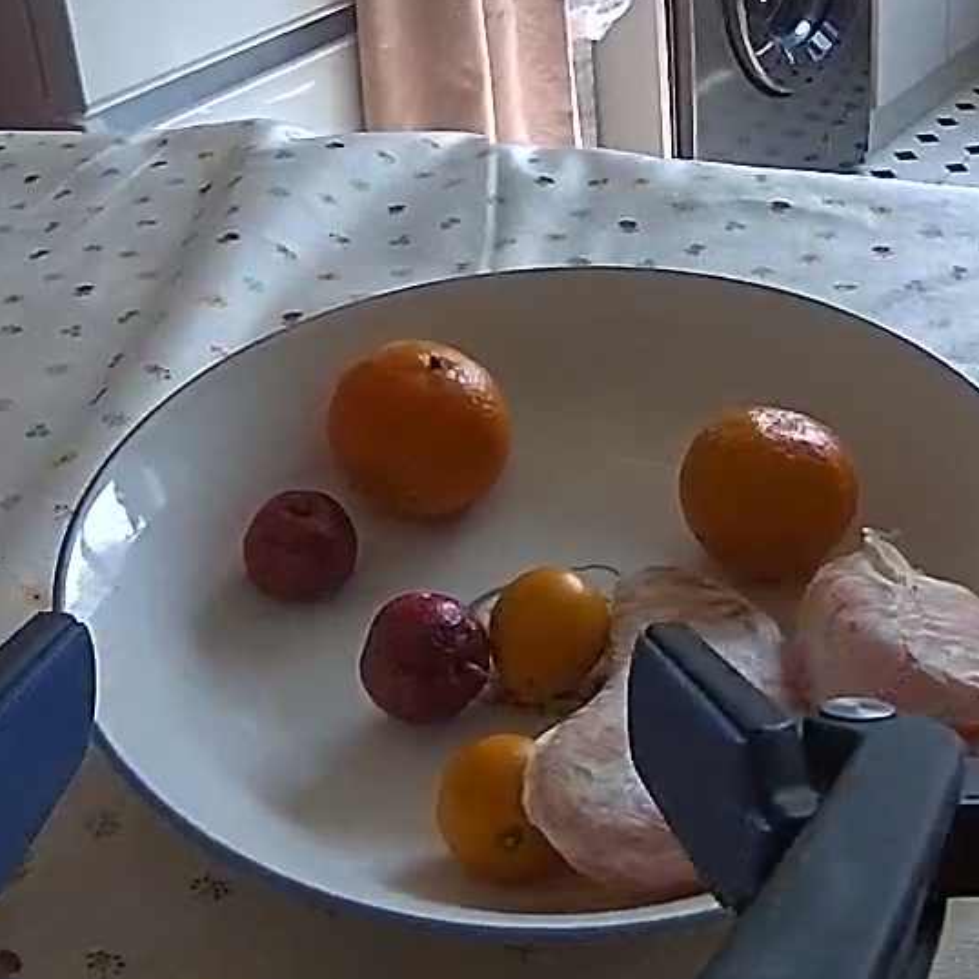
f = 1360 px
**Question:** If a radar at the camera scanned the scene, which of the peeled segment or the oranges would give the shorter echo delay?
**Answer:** the peeled segment

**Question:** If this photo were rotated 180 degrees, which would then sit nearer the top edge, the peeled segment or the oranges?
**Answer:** the peeled segment

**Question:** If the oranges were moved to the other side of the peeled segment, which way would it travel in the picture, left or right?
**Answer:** right

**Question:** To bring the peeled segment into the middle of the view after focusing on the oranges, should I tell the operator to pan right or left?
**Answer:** right

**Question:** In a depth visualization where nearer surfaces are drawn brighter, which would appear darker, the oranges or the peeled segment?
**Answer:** the oranges

